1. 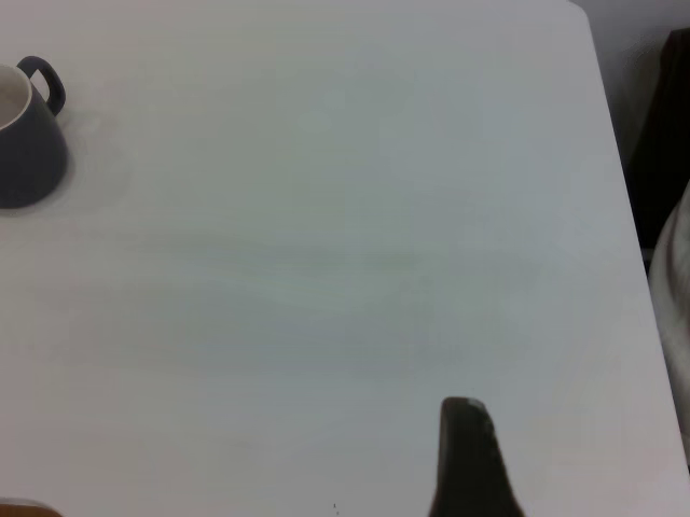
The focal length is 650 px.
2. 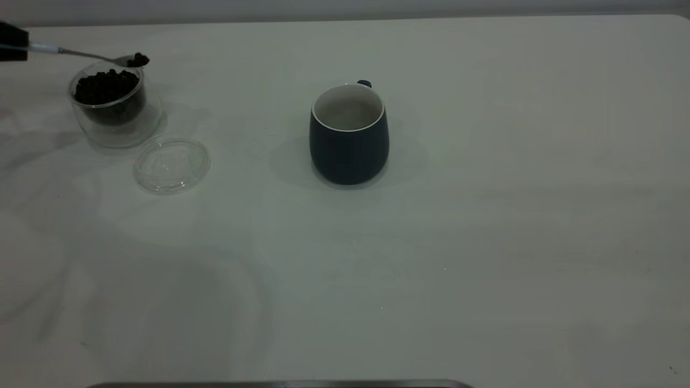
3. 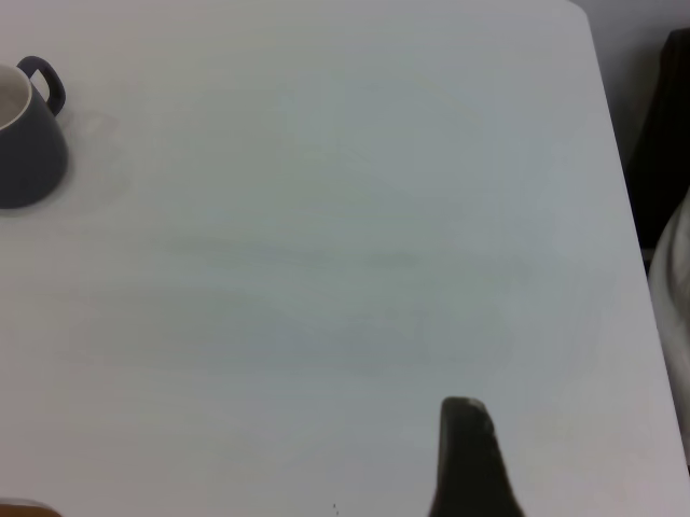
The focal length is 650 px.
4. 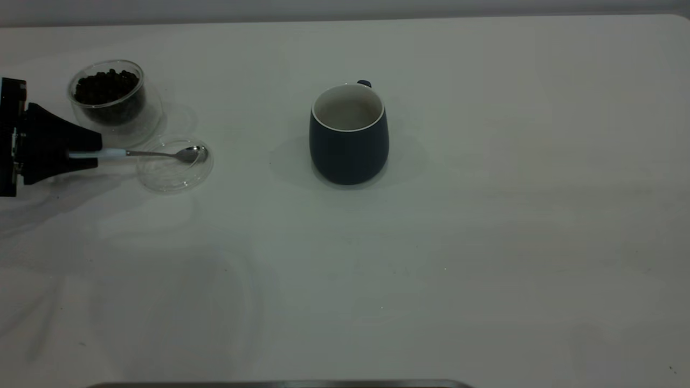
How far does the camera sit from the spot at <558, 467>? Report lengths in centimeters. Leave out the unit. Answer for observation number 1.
45

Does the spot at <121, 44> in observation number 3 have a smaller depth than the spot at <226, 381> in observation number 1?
no

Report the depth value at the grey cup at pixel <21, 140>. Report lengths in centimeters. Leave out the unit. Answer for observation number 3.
48

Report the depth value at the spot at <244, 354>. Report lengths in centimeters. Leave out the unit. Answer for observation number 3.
48

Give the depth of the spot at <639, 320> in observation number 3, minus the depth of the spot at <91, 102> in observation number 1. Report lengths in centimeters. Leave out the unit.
-9

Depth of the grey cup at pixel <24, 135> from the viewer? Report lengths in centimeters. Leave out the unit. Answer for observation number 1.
48

